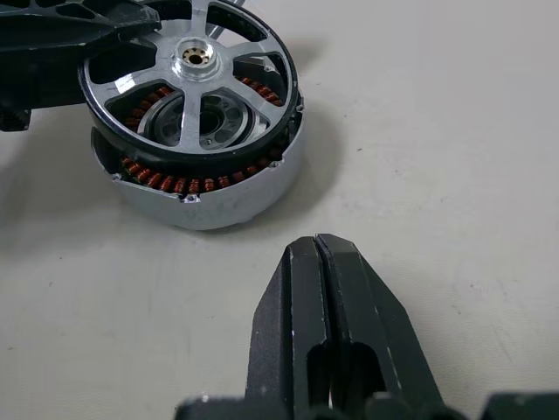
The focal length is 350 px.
Need depth of the spoked rotor at (190, 79) from the camera. Report lengths in cm. Digits only. 13.9
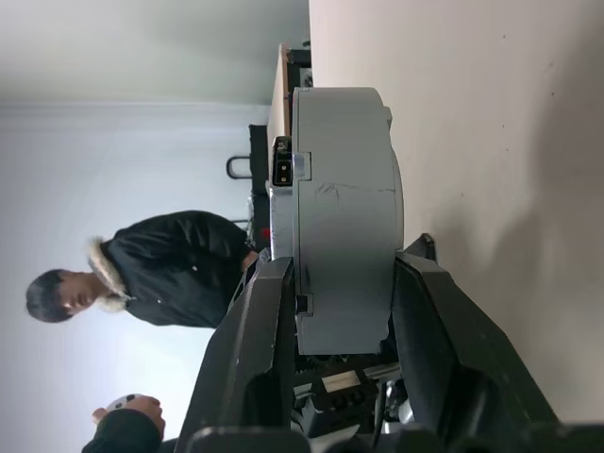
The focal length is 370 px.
Need depth of the housing at (343, 218) from the camera. Report lengths in cm. Digits only. 9.1
